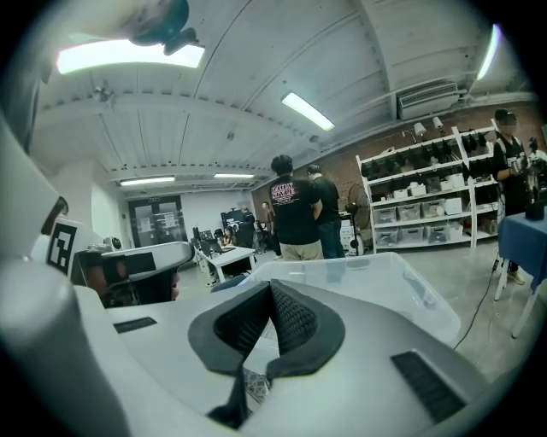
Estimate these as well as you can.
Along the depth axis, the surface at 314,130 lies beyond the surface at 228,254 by sixty-five centimetres.
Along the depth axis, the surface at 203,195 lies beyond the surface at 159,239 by one hundred four centimetres.
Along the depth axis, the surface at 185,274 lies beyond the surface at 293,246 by two hundred one centimetres.
